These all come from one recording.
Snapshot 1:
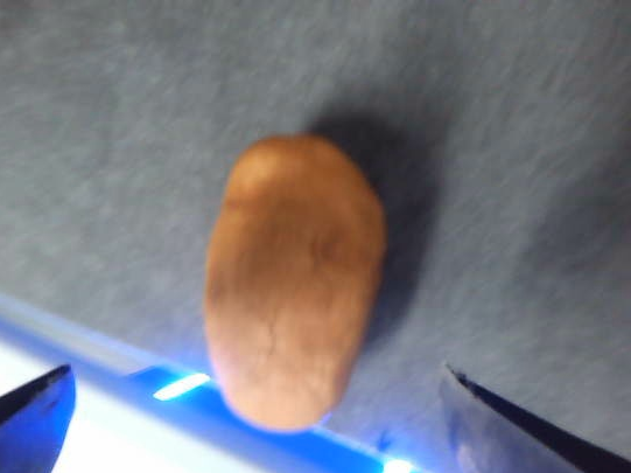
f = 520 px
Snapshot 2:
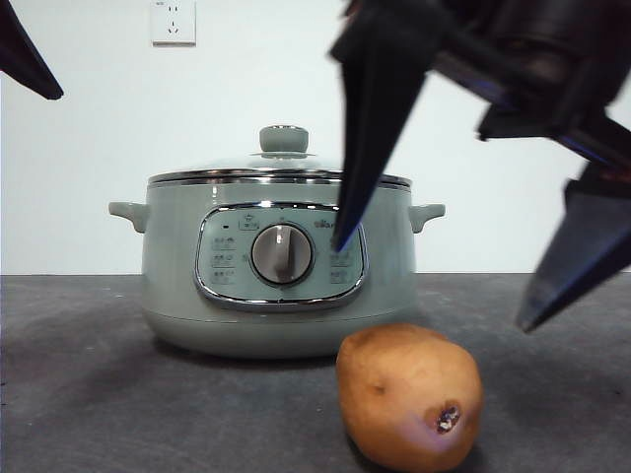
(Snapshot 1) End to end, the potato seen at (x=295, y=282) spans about 3.6 inches.
